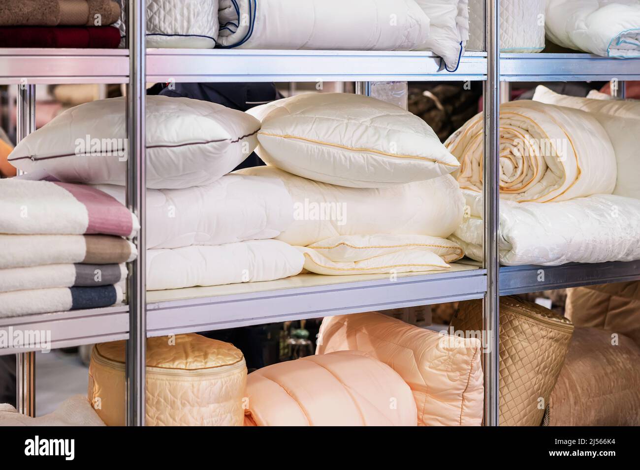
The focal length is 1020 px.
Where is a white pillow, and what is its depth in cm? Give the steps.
Position in the image: (168, 142)
Edges: (12, 151), (256, 138)
Span in pixels = √((256 - 12)² + (151 - 138)²) = 244 px
Real span ≈ 62.0 cm
Depth = focal length × real span / span in pixels = 1020 × 62.0 / 244 = 259.2 cm
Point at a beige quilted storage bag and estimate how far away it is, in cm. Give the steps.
Position in the image: (174, 382)
Edges: (89, 380), (245, 383)
Span in pixels = √((245 - 89)² + (383 - 380)²) = 156 px
Real span ≈ 40.5 cm
Depth = focal length × real span / span in pixels = 1020 × 40.5 / 156 = 264.8 cm
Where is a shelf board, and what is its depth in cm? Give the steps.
Position in the image: (307, 66)
Edges: (146, 64), (484, 66)
Span in pixels = √((484 - 146)² + (66 - 64)²) = 338 px
Real span ≈ 89.6 cm
Depth = focal length × real span / span in pixels = 1020 × 89.6 / 338 = 270.4 cm
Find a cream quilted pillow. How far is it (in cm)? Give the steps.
Position in the image: (350, 141)
Edges: (250, 112), (458, 162)
Span in pixels = √((458 - 250)² + (162 - 112)²) = 214 px
Real span ≈ 59.4 cm
Depth = focal length × real span / span in pixels = 1020 × 59.4 / 214 = 283.1 cm
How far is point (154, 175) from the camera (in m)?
2.606
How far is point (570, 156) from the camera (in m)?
3.168
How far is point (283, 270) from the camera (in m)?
2.831
